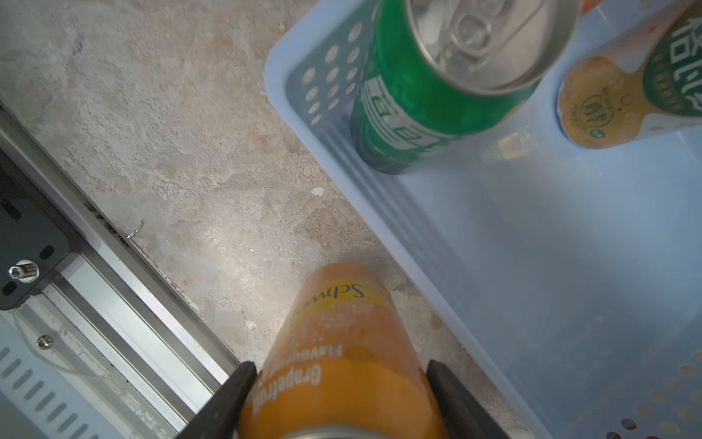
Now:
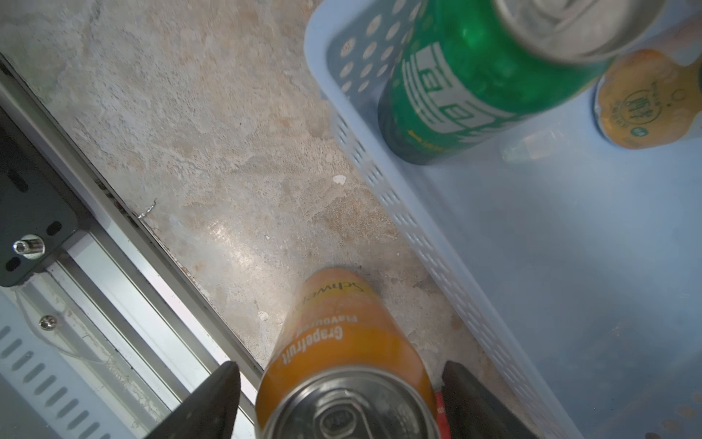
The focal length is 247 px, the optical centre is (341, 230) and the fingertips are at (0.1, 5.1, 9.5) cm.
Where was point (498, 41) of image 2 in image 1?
[427, 78]
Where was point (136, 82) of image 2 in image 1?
[119, 110]
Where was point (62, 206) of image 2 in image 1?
[54, 231]
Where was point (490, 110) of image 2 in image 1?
[433, 133]
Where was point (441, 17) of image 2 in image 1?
[382, 54]
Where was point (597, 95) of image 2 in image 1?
[558, 100]
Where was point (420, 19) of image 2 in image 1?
[372, 45]
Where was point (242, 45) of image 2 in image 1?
[219, 69]
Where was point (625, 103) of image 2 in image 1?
[582, 108]
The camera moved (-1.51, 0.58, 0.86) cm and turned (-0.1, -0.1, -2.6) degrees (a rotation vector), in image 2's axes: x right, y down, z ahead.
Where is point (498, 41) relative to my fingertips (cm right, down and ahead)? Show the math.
Match in image 1: (427, 78)
Lens distortion: small
Without the rotation = (427, 78) rotated by (0.1, 0.1, 2.6) degrees = (434, 81)
Disparity in x = 434 - 498 = -64 px
Pixels from centre = 434 - 341 = 93 px
Depth = (focal length · move right - pixels from centre · move ahead) / disparity = (247 · (-1.51) - 93 · 0.86) / (-64) = (-372.97 - 79.98) / (-64) = -452.95 / (-64) = 7.1 cm
Right of the camera ≈ 4.5 cm
Down from the camera ≈ -5.1 cm
From the fingertips = (right, down, depth) - fingertips = (4.5, -5.1, 7.1) - (0.1, 5.1, 9.5) = (4.4, -10.2, -2.4) cm
Between the fingers? no
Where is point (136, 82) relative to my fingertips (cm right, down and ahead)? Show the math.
Match in image 1: (119, 110)
Lens distortion: small, but non-square pixels can throw off triangulation
Estimated depth ≈ 17.2 cm
Right of the camera ≈ -14.3 cm
Down from the camera ≈ -9.7 cm
From the fingertips = (right, down, depth) - fingertips = (-14.3, -9.7, 17.2) - (0.1, 5.1, 9.5) = (-14.4, -14.8, 7.7) cm
Between the fingers? no
